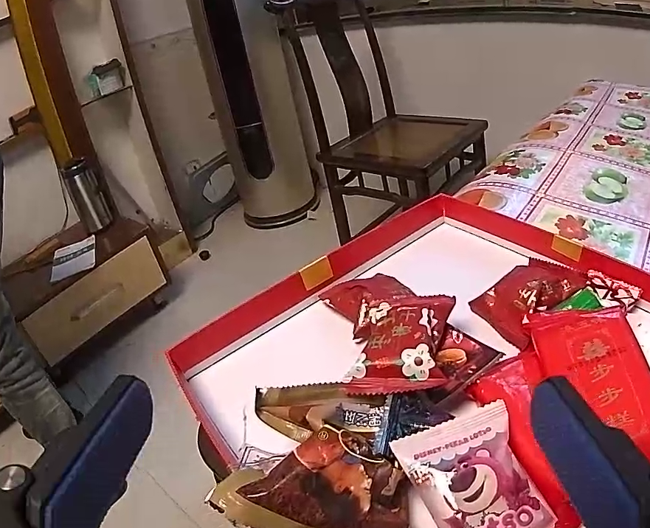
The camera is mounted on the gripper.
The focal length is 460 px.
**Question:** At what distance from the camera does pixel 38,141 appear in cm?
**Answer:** 150.5 cm.

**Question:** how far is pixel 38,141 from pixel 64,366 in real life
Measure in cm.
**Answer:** 89.2 cm.

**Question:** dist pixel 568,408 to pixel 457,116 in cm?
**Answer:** 167.3 cm.

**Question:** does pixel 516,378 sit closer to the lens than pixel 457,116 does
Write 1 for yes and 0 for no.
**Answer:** 1

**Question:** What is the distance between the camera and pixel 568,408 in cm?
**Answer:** 8.6 cm.

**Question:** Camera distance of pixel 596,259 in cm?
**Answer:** 25.2 cm.

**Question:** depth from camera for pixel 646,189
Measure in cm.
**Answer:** 36.1 cm.

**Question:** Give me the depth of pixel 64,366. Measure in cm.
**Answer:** 147.9 cm.

